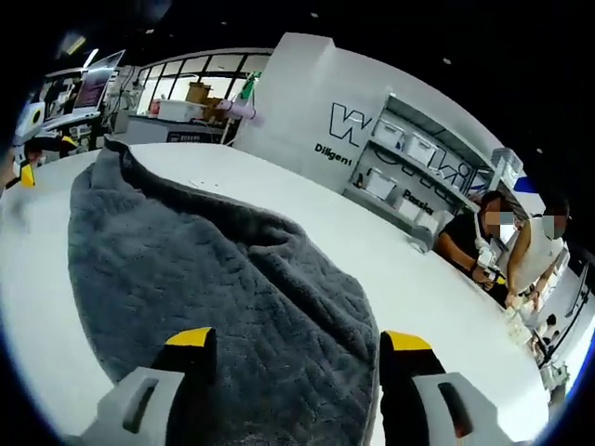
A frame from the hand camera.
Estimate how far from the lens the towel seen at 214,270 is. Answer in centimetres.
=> It's roughly 19.5 centimetres from the lens.
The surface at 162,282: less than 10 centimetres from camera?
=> No.
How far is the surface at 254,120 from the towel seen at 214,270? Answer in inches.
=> ~104.9 inches
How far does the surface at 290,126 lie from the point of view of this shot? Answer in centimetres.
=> I'd estimate 226.3 centimetres.
